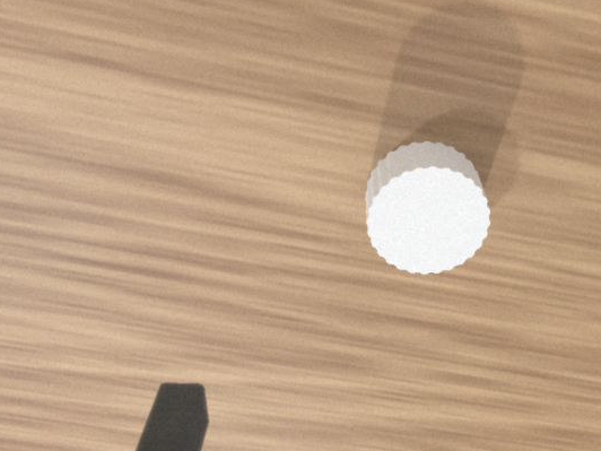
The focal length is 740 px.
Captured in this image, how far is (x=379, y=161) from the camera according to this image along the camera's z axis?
0.226 m

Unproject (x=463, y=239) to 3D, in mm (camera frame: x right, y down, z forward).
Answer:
(49, 4, 217)

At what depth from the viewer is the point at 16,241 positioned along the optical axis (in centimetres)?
24.7

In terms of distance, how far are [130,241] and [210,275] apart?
28mm

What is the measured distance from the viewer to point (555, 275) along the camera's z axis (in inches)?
9.56

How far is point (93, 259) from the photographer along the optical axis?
249mm

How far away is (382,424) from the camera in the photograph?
0.281 m

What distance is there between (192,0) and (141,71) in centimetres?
2.6

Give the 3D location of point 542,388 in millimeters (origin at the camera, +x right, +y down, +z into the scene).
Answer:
(90, 61, 268)

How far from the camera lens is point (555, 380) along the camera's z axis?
0.266 metres

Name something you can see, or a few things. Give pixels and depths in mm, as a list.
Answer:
- cap [426, 208]: 213 mm

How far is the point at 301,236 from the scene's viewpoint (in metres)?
0.241

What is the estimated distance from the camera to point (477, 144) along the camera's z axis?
221 mm
